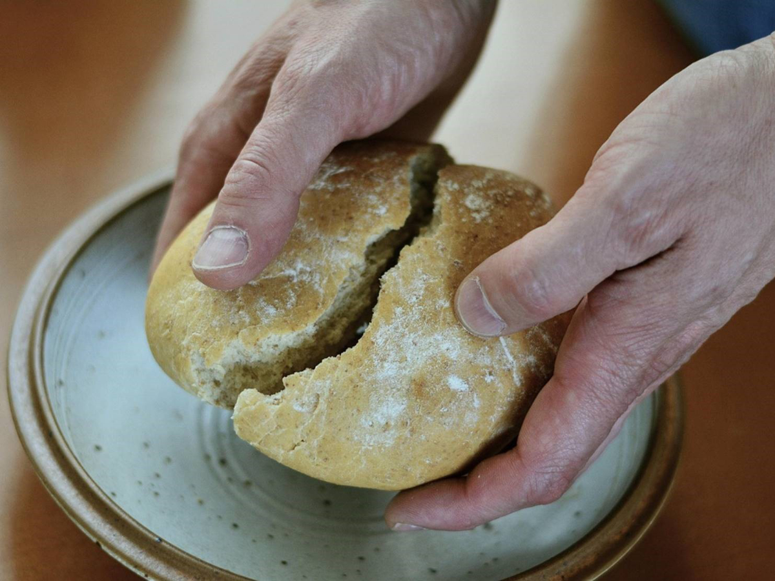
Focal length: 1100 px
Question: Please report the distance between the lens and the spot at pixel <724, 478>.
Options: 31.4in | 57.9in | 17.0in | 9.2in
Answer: 17.0in

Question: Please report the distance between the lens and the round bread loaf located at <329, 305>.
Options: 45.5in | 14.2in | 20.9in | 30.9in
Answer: 14.2in

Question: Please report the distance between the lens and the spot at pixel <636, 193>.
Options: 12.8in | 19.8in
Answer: 12.8in

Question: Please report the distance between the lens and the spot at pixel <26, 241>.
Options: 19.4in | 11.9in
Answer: 19.4in

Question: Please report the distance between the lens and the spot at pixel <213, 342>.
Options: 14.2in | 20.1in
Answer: 14.2in

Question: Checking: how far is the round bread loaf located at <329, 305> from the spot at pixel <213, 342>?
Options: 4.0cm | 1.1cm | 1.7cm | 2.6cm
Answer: 4.0cm

